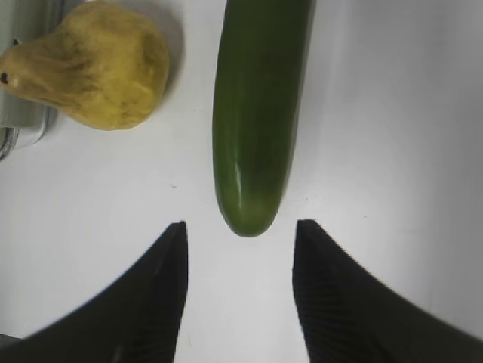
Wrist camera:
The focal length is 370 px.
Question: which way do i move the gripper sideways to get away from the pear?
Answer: Right

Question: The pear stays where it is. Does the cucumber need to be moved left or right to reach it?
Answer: Left

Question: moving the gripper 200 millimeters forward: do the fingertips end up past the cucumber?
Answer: Yes

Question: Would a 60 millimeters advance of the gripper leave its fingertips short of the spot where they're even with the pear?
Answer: Yes

